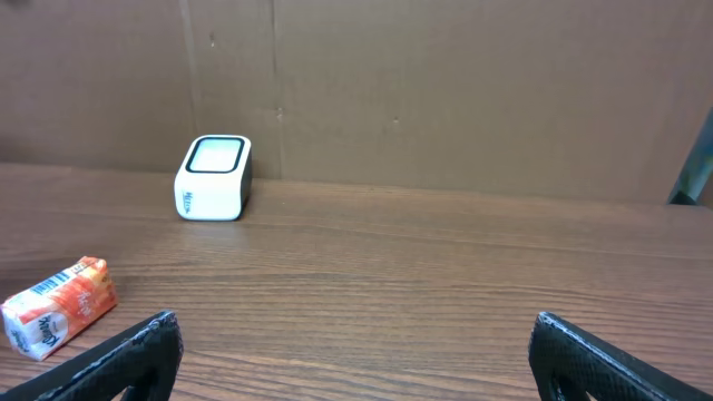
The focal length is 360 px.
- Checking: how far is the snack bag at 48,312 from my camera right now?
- 28.7cm
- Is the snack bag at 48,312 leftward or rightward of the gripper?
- Left
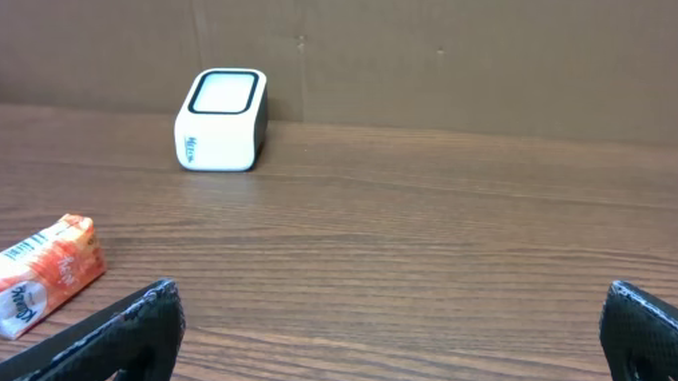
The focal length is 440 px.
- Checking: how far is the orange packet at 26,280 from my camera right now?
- 28.9cm
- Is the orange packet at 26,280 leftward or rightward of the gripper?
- Left
